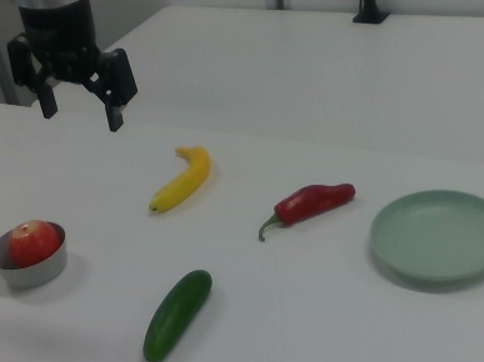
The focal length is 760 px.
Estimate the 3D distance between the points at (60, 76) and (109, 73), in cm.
7.1
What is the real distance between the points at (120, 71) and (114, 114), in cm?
5.9
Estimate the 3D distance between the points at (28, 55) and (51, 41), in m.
0.084
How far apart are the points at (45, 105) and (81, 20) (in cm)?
14.7
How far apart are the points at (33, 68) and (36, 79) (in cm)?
3.3
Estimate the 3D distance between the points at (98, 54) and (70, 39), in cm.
4.0
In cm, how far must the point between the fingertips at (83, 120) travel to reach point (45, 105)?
4.8
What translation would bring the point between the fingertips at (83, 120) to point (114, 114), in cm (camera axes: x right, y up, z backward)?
4.5, 0.5, 3.6
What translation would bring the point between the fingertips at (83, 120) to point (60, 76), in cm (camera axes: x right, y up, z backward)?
-1.5, 4.7, 4.8
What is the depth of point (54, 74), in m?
0.880
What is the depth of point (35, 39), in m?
0.822
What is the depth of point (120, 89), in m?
0.856
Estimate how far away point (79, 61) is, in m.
0.854
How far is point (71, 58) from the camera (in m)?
0.855
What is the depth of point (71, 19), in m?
0.810
